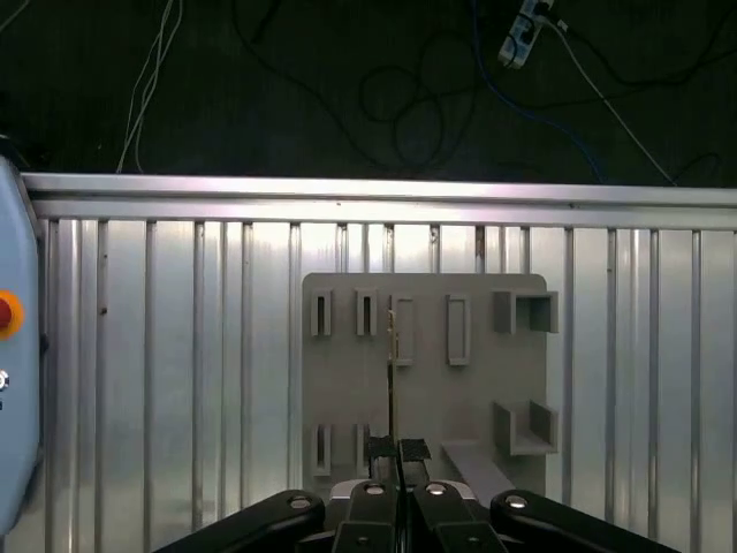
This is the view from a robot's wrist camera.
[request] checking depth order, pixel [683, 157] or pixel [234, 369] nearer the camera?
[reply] pixel [234, 369]
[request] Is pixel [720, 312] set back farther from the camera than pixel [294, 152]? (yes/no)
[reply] no
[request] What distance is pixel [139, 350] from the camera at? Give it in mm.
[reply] 377
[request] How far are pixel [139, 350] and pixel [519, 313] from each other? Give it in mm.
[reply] 321
